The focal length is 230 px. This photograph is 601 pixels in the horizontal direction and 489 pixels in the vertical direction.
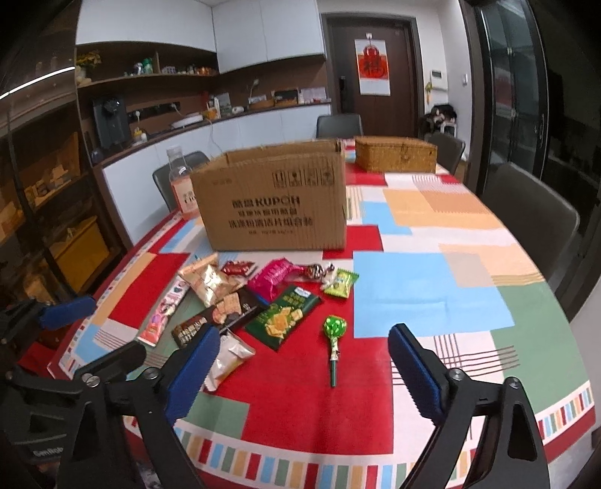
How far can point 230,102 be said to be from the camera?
2.005m

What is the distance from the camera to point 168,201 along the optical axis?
0.852 meters

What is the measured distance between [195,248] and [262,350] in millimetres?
282

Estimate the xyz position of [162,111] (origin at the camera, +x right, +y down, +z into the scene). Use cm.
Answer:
(-116.6, -121.9, 135.9)

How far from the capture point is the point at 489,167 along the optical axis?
137.8 centimetres

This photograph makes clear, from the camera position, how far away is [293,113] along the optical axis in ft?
5.914

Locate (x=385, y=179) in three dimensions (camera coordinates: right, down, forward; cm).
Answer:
(23.1, -22.7, 60.2)

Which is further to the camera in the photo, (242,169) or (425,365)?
(242,169)

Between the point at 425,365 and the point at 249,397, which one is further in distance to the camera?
the point at 249,397

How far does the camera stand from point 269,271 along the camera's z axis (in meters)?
0.301

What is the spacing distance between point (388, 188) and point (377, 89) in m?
2.172

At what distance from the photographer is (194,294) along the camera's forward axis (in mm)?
318

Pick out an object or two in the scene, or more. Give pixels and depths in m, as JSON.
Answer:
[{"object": "box", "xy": [271, 207], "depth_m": 0.325}, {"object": "bottle", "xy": [182, 184], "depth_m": 0.486}]

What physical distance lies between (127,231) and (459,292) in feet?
4.122

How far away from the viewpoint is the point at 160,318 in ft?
0.884

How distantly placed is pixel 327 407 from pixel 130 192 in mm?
1215

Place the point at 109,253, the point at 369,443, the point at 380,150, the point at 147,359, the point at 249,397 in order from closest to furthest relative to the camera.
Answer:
1. the point at 369,443
2. the point at 249,397
3. the point at 147,359
4. the point at 380,150
5. the point at 109,253

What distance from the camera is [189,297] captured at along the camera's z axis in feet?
1.027
